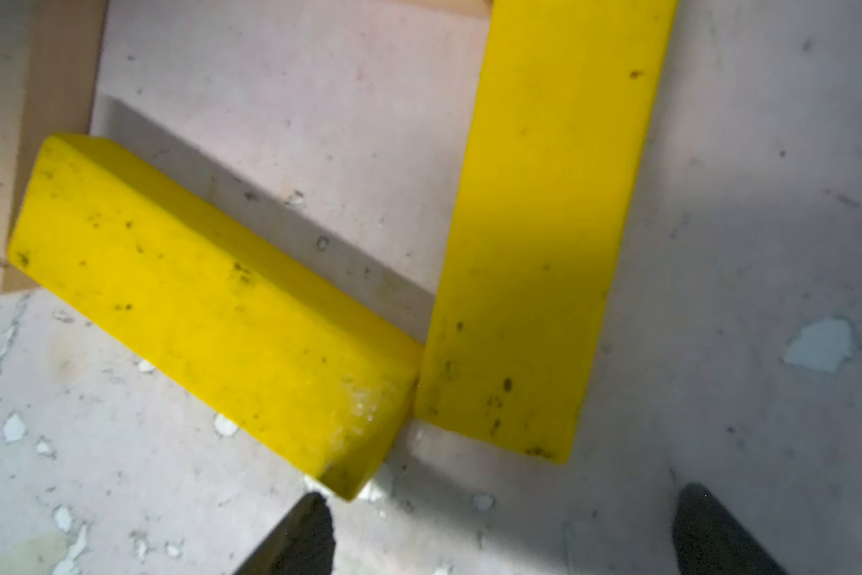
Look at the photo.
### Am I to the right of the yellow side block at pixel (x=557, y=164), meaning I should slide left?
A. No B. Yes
A. No

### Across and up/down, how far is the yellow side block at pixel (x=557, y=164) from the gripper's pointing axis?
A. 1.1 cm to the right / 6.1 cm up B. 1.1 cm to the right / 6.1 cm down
A. 1.1 cm to the right / 6.1 cm up

